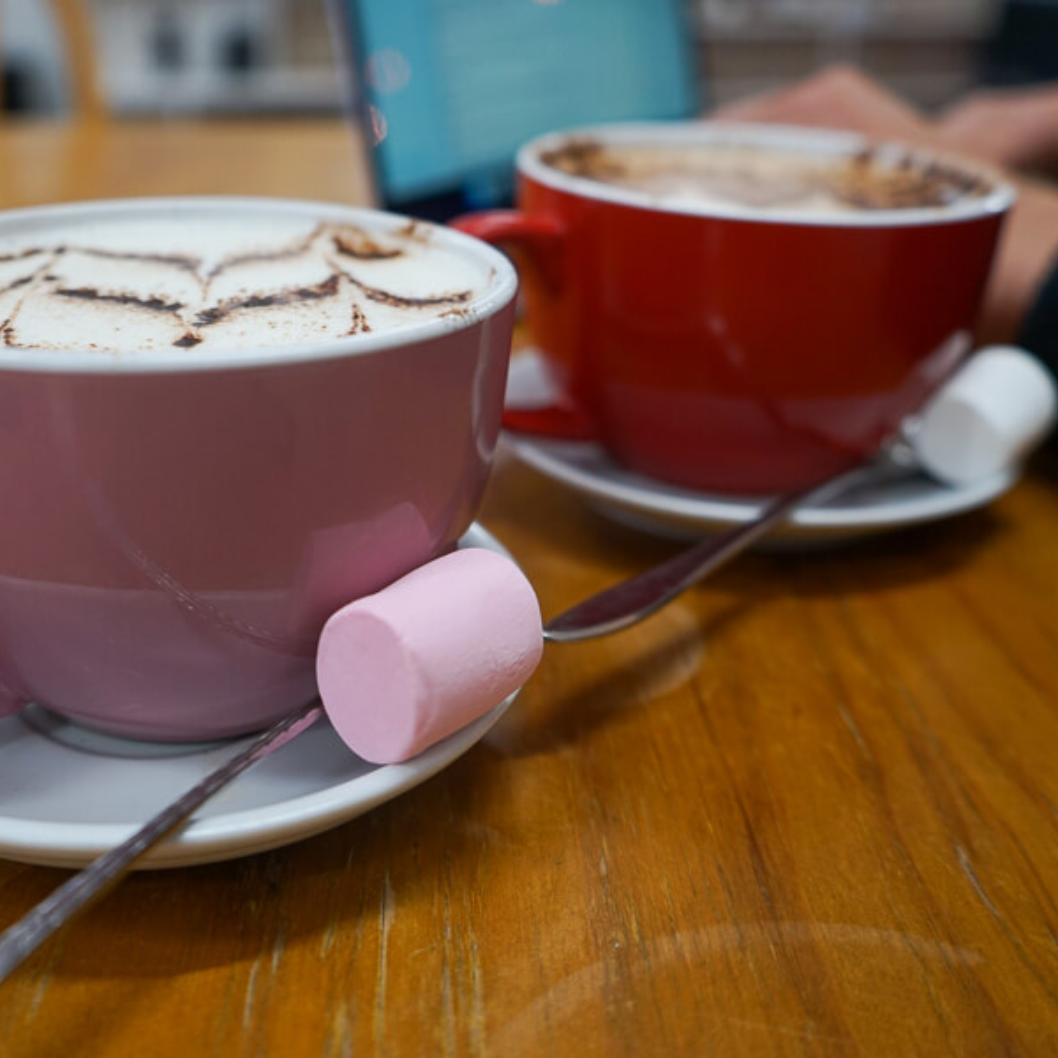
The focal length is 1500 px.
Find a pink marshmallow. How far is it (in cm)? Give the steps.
Location: (427, 655)
Edge pixels: (330, 722), (529, 584)
Size in pixels = √((529 - 330)² + (722 - 584)²) = 242 px
Physical size ≈ 3.7 cm
Depth = focal length × physical size / size in pixels = 1500 × 3.7 / 242 = 22.9 cm
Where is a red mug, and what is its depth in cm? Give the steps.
Location: (741, 309)
Edge pixels: (524, 304), (974, 320)
Size in pixels = √((974 - 524)² + (320 - 304)²) = 450 px
Physical size ≈ 9.9 cm
Depth = focal length × physical size / size in pixels = 1500 × 9.9 / 450 = 33.0 cm
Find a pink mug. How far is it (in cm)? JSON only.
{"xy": [106, 496], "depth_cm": 21.7}
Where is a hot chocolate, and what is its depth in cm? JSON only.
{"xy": [170, 283], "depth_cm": 26.8}
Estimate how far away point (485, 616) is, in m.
0.233
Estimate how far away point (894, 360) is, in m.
0.331
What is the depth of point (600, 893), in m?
0.230
